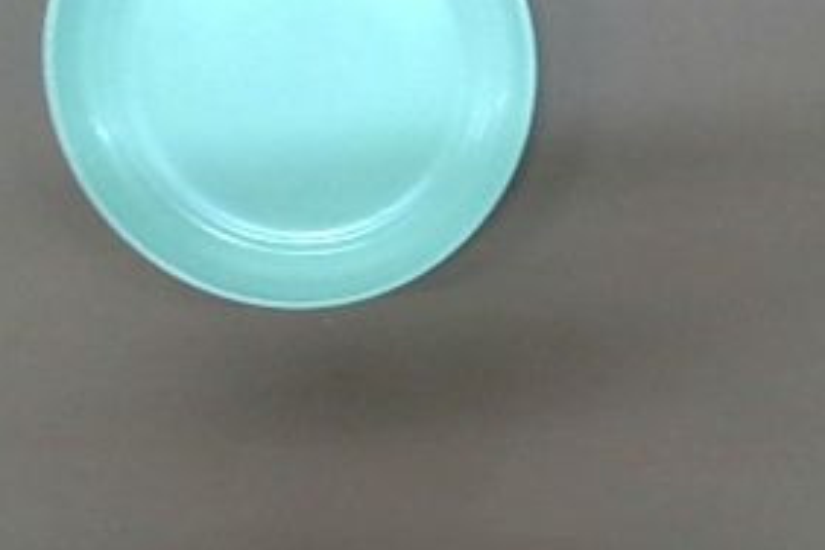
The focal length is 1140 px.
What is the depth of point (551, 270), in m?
0.501
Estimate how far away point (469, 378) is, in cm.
51.4
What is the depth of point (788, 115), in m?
0.482
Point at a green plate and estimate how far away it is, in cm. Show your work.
Position in the image: (291, 39)
Edges: (45, 61), (533, 61)
Span in pixels = 533 - 45 = 488 px
Real span ~ 19.6 cm
Depth = focal length * real span / span in pixels = 1140 * 19.6 / 488 = 45.8 cm
